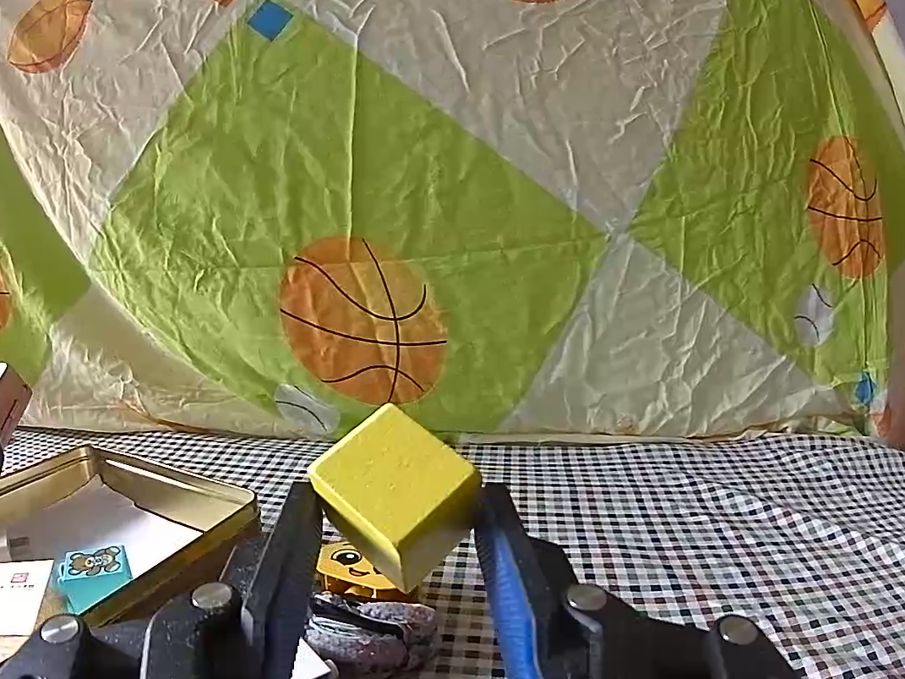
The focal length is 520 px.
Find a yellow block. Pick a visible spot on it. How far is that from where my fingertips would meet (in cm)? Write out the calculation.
Where the fingertips would meet: at (399, 506), depth ≈ 12.9 cm
Yellow block: at (400, 491), depth ≈ 9.9 cm
Forward = object depth - fingertip depth = 9.9 - 12.9 = -3.0 cm
Right of the fingertips ≈ 0.0 cm
Down from the fingertips ≈ -1.1 cm
Straight-line distance = √(forward² + right² + down²) = √((-3.0)² + 0.0² + (-1.1)²) = 3.2 cm
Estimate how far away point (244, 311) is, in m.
0.480
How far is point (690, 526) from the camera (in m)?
0.326
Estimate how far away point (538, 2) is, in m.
0.398
